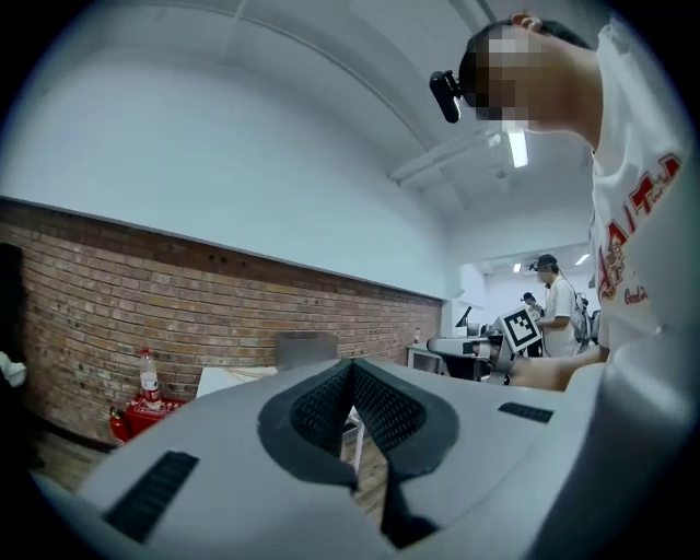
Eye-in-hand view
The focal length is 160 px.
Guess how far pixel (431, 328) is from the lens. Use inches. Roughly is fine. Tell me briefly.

The estimated depth of pixel (431, 328) from the camera is 96 in.

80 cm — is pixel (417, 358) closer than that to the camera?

no

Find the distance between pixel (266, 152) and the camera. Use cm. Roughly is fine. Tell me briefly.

The camera is separated from pixel (266, 152) by 88 cm.

